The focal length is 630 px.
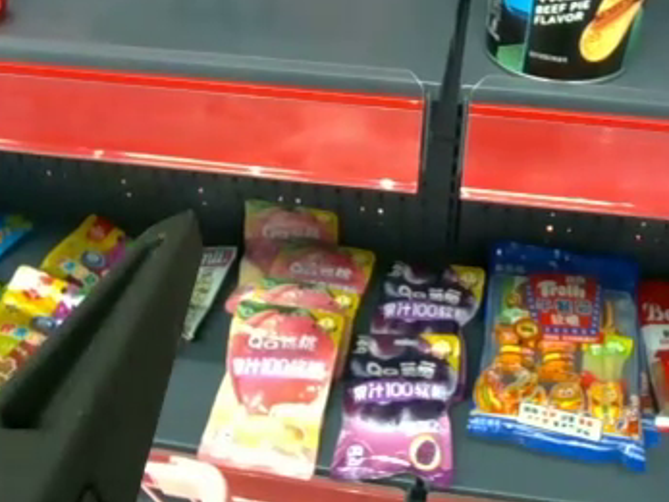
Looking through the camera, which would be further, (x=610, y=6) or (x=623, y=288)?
(x=623, y=288)

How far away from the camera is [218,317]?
0.69m

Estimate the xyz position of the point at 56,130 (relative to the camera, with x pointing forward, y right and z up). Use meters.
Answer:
(0.300, -0.125, 0.054)

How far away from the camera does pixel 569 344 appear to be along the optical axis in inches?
23.57

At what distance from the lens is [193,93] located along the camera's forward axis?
276mm

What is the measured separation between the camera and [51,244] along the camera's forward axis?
0.78m

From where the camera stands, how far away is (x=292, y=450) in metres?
0.58

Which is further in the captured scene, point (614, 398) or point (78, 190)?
point (78, 190)

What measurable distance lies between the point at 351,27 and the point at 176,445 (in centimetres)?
45.2

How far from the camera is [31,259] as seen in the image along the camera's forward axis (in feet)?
2.53

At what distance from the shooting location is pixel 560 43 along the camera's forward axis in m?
0.24

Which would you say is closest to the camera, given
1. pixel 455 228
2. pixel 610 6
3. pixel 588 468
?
pixel 610 6

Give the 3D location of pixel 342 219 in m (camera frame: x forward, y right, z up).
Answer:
(0.728, 0.010, 0.035)

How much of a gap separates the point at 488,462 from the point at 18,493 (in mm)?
542

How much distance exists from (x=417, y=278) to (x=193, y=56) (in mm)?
448

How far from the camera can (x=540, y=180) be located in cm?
25.2

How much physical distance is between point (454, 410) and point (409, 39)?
0.40m

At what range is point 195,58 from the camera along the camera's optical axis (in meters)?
0.28

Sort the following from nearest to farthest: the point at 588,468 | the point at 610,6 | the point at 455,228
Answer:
the point at 610,6 < the point at 588,468 < the point at 455,228

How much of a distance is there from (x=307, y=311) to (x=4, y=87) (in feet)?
1.29

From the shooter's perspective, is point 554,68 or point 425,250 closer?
point 554,68

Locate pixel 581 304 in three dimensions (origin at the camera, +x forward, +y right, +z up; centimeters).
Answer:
(62.5, 25.4, -5.5)

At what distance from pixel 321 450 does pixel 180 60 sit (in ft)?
1.33
